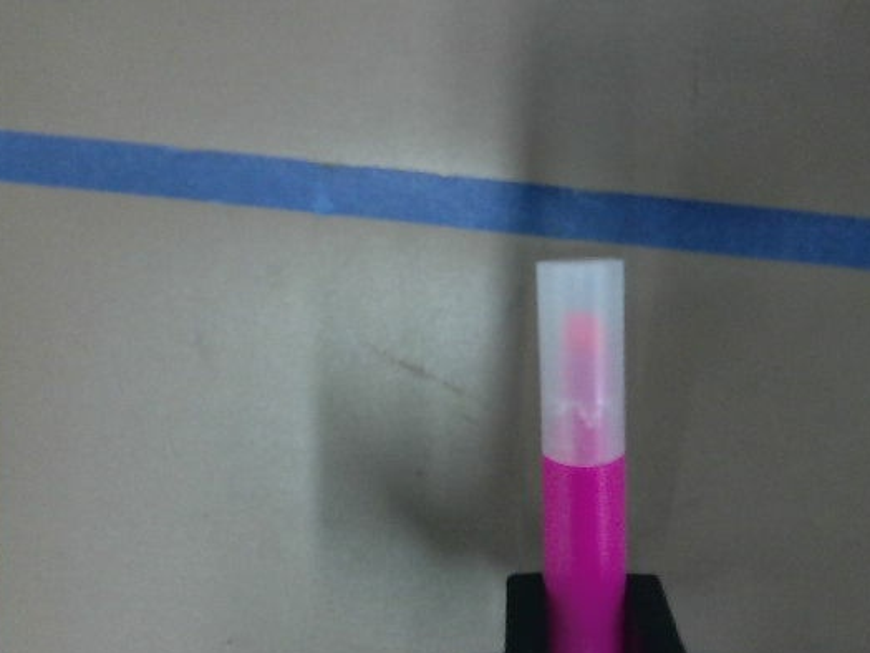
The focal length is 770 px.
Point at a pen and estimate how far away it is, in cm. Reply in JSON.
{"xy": [579, 294], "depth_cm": 14.0}
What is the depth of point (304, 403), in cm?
15.8
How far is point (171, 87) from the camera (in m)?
0.147
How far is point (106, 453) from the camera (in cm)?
15.9
